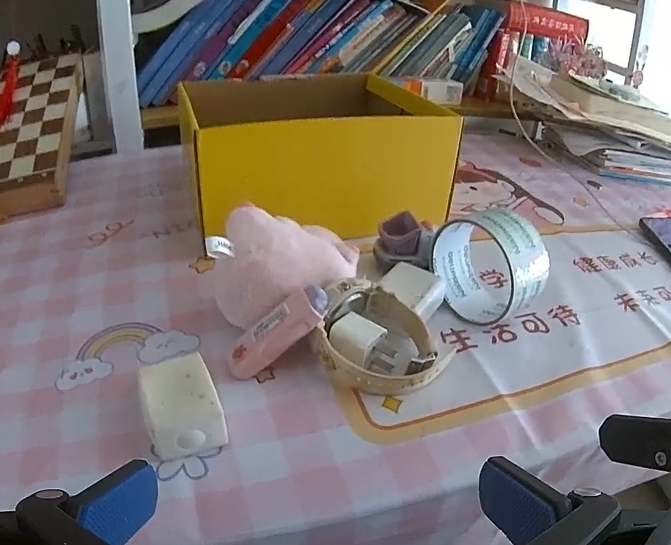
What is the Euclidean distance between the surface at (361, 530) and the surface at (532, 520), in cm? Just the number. 16.0
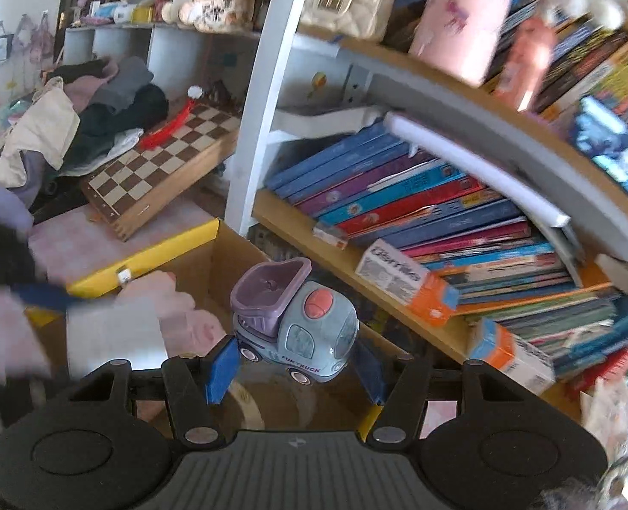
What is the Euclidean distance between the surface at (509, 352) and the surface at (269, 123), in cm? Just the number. 44.3
